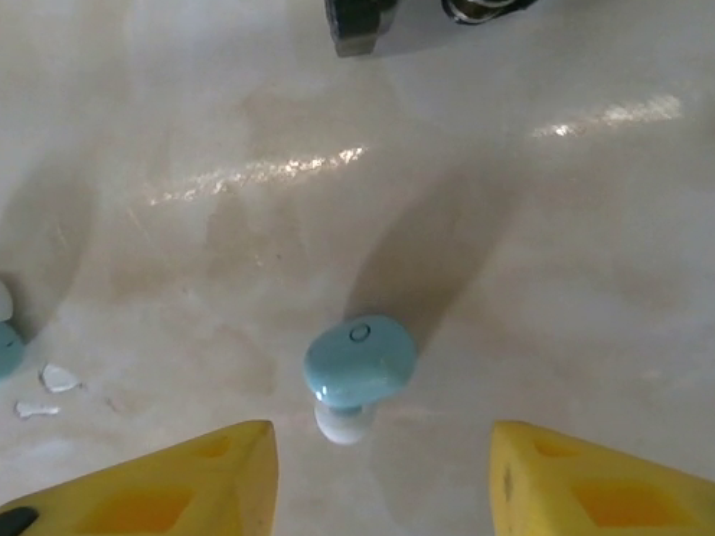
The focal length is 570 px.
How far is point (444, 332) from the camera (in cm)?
11.4
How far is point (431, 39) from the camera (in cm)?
10.4
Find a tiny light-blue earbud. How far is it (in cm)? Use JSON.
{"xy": [361, 362], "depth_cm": 10.8}
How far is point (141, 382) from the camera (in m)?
0.123
